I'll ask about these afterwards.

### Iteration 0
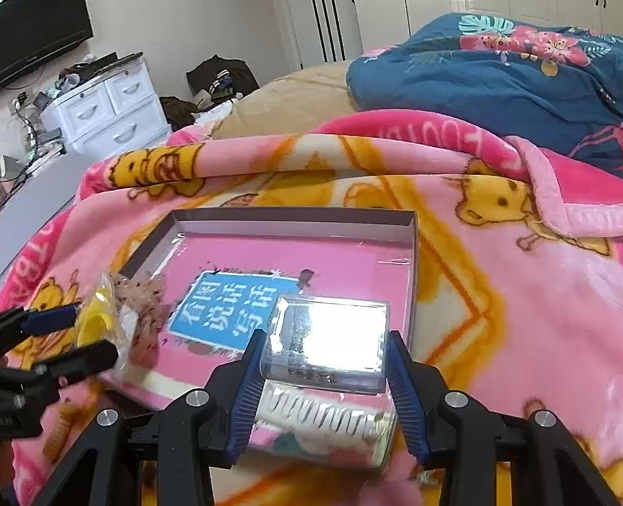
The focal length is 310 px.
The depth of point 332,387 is ten centimetres.
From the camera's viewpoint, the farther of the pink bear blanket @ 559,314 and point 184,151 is point 184,151.
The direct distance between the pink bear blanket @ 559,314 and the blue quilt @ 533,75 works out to thirty-four centimetres.
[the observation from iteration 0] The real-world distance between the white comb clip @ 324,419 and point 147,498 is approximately sixteen centimetres.

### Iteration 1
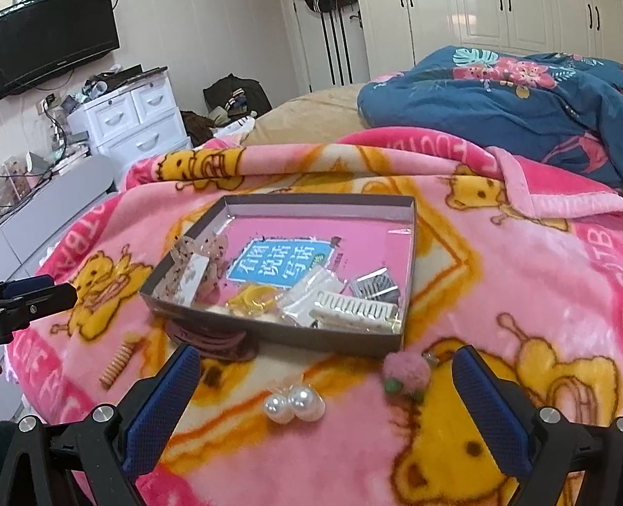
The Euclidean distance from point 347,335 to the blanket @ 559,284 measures twenty-four centimetres.
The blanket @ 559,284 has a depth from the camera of twenty-six centimetres.
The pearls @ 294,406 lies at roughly twenty-one centimetres from the camera.
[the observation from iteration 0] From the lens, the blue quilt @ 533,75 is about thirty centimetres away.
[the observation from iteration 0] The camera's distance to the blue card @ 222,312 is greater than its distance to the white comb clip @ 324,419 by twelve centimetres.

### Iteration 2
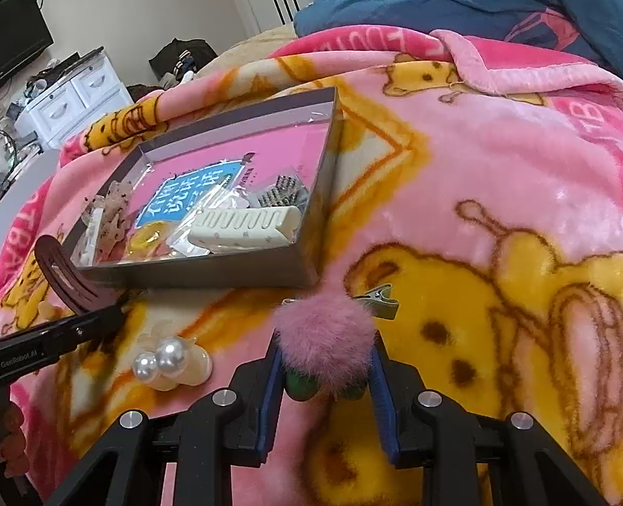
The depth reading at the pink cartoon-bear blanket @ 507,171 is nineteen centimetres.
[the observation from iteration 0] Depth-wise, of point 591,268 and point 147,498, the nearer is point 147,498.
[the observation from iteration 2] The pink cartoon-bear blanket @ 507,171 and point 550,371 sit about fifteen centimetres from each other.
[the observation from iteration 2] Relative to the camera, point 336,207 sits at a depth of twenty-three centimetres.
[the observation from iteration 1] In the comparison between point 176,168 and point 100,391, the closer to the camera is point 100,391.
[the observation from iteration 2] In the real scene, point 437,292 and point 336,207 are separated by ten centimetres, point to point.
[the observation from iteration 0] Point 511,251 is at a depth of twenty-six centimetres.
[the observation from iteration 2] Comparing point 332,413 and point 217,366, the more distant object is point 217,366.
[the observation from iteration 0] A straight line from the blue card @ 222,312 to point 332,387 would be twenty centimetres long.
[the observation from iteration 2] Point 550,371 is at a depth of ten centimetres.
